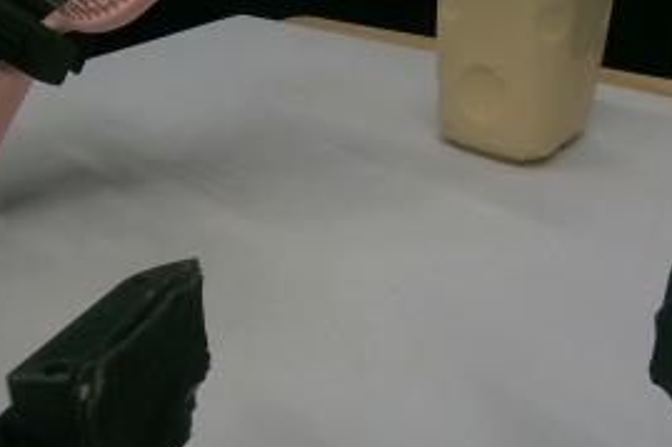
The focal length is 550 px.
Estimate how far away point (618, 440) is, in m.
0.178
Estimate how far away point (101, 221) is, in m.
0.308
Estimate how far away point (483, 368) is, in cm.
20.7
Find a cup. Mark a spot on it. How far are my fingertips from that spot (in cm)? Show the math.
Where the fingertips would meet: pixel (416, 290), depth ≈ 11.2 cm
Cup: pixel (520, 56), depth ≈ 28.8 cm
Ahead = object depth - fingertip depth = 28.8 - 11.2 = 17.6 cm
Right of the fingertips ≈ 6.9 cm
Down from the fingertips ≈ -11.5 cm
Total distance = √(ahead² + right² + down²) = √(17.6² + 6.9² + (-11.5)²) = 22.1 cm
